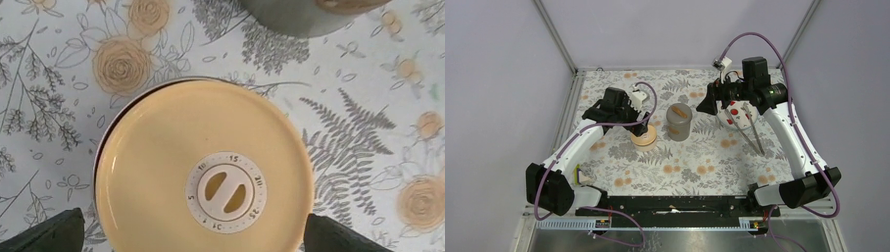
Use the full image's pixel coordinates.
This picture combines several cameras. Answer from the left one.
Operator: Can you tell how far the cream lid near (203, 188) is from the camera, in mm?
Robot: 220
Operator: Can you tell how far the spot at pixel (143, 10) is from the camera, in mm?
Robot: 291
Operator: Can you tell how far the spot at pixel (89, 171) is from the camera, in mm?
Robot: 286
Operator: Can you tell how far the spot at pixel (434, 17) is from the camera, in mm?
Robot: 311
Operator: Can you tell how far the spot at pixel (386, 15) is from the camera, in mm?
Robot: 308
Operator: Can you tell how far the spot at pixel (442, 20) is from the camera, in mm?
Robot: 312
